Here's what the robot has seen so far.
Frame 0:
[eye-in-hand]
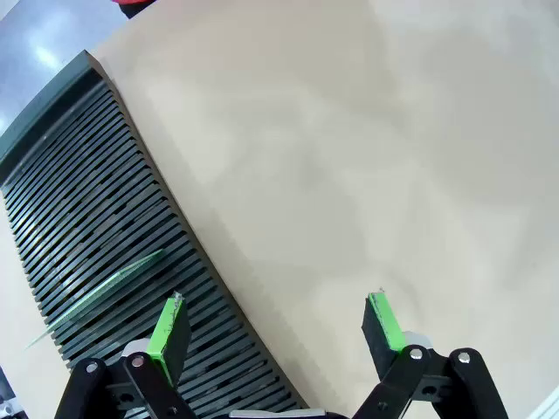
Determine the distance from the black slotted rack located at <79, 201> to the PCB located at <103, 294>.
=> Around 3.4 in.
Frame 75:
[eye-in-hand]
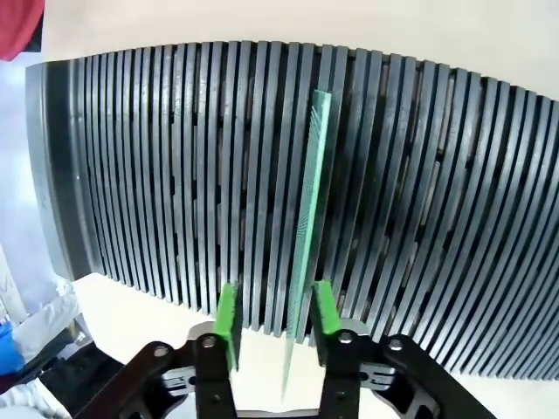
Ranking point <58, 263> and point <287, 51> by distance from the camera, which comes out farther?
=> Point <58, 263>.
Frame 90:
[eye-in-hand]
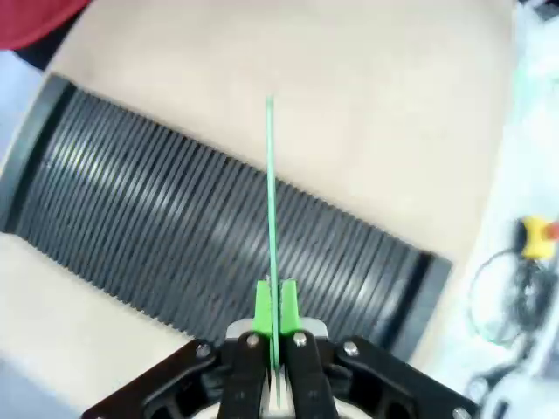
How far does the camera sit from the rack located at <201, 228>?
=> Around 11.5 in.
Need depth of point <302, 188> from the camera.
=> Around 12.9 in.
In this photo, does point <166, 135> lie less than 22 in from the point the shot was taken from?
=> Yes.
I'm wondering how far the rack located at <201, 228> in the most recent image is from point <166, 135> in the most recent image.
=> Around 3.8 in.
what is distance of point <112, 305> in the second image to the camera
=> Around 11.5 in.
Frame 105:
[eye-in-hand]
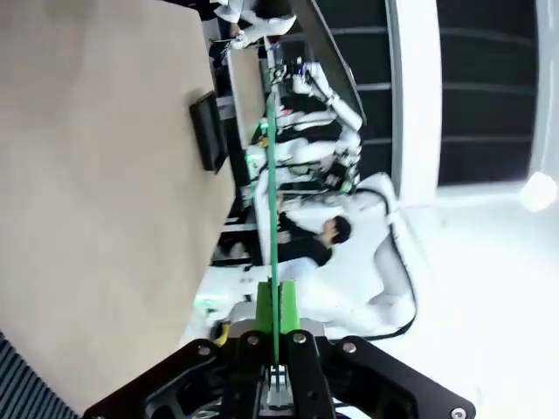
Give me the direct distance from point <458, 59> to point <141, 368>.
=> Around 205.2 in.
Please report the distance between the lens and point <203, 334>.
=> Around 38.6 in.
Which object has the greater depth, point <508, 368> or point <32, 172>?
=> Point <508, 368>.
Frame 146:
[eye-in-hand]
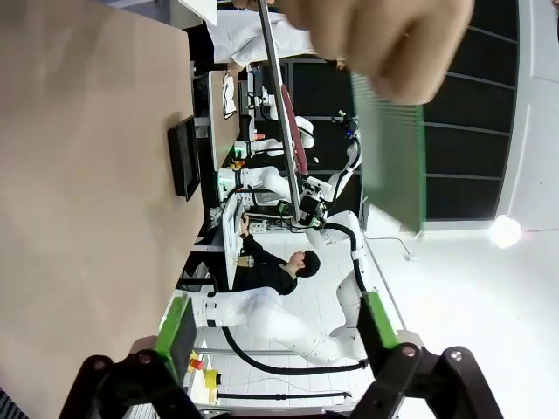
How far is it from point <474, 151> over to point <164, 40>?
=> Around 217.2 in.
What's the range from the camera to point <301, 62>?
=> Around 167.2 in.
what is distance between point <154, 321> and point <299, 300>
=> Around 141.3 in.
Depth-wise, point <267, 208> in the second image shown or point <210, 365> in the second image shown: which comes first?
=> Point <210, 365> in the second image shown.
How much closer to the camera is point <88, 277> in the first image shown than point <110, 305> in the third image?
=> 2.2 in.
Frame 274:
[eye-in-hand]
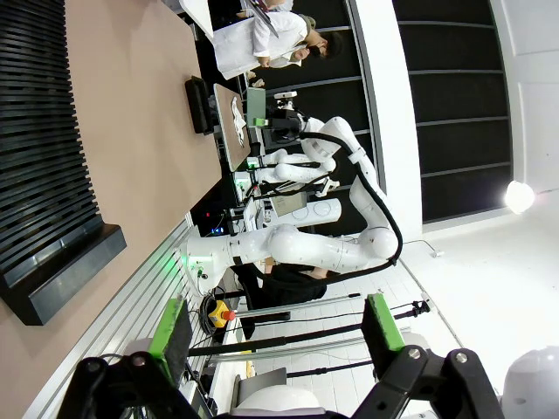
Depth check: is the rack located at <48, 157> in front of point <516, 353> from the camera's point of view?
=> Yes.
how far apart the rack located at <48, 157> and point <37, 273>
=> Around 4.8 in.
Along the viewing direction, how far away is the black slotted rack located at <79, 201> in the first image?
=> Around 9.6 in.
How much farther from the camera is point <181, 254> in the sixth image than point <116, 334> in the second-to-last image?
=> 23.8 in.
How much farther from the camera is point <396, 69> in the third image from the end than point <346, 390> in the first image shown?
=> 150.4 in.
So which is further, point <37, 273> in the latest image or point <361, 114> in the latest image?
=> Point <361, 114> in the latest image.
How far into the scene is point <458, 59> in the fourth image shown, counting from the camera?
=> Around 151.8 in.
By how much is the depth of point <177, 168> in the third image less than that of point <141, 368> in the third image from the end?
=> 3.6 in.
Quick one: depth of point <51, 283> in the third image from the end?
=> Around 9.7 in.
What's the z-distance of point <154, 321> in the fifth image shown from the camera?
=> Around 22.0 in.
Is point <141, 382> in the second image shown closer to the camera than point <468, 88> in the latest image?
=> Yes.
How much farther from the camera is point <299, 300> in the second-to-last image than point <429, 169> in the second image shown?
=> 151.8 in.
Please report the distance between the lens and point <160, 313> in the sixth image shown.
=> Around 30.9 in.
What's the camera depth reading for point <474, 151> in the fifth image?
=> Around 184.5 in.
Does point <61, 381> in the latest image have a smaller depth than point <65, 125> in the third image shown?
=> No.
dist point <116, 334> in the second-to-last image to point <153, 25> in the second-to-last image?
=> Around 22.4 in.
